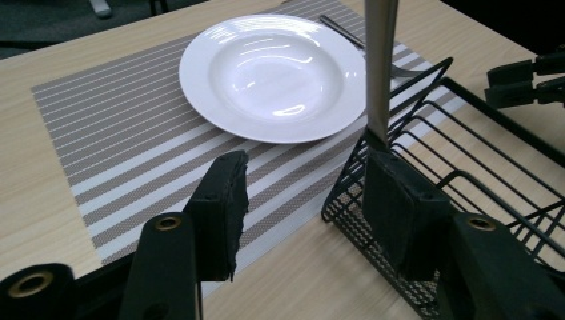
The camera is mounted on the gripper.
Prompt: pixel (x=428, y=251) further from lens than the spot at (x=380, y=66)
Return JSON.
Response: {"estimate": false}

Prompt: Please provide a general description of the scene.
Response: A white plate rests on a striped placemat on a light wooden table, with a fork beside it. A black wire basket stands to the right, and the black jaws of a gripper are in the foreground near an upright metallic object.

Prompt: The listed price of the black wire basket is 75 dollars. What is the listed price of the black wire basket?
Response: 75 dollars

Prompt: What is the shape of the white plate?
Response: The white plate is round.

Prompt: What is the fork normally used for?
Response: Eating food

